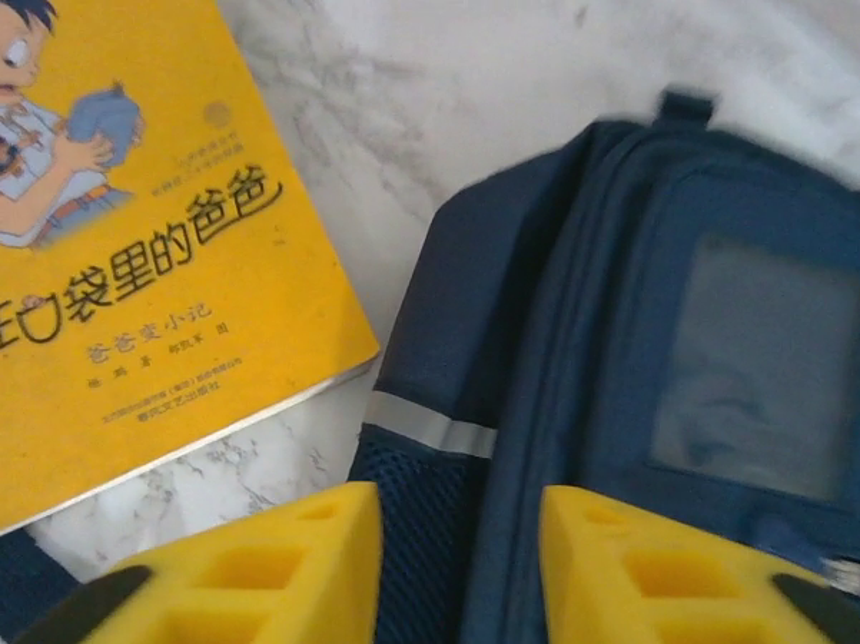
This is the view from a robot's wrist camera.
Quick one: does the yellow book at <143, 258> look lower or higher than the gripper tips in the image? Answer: Higher
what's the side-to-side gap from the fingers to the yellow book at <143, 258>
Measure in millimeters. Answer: 110mm to the left
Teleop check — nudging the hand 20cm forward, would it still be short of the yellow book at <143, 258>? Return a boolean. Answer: False
